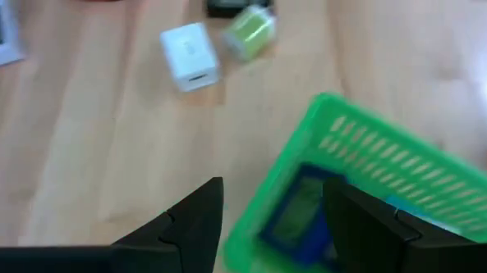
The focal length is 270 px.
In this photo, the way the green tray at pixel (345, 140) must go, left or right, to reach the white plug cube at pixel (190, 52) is left.
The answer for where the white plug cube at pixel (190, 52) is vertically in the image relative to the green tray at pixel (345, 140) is up.
